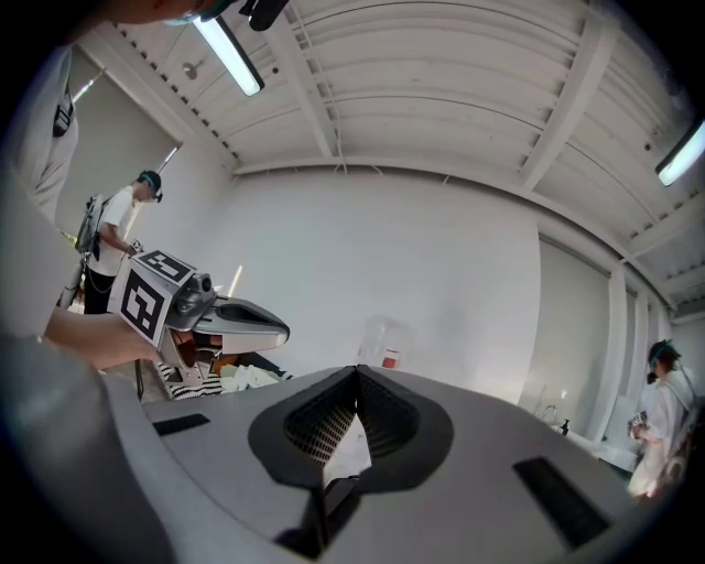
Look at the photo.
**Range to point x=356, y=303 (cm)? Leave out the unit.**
120.8

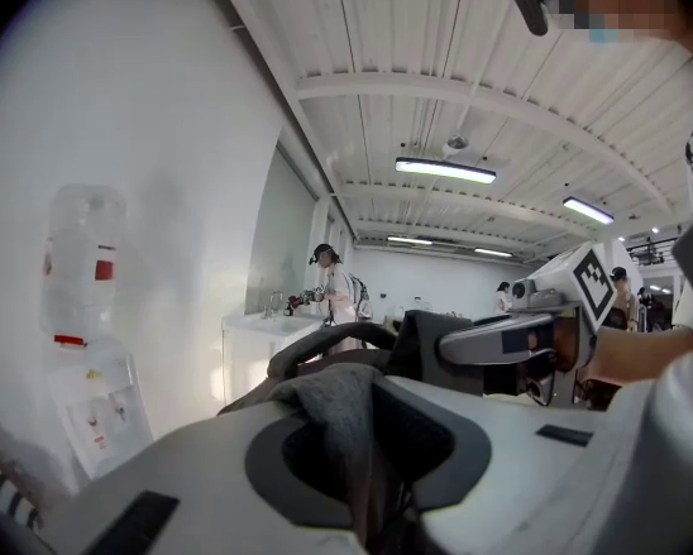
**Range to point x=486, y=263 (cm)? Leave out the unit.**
448.9

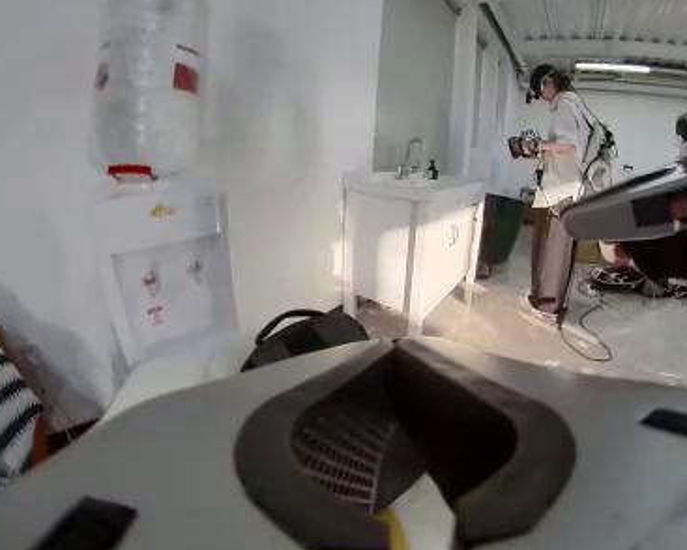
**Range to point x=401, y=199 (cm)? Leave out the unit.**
114.7

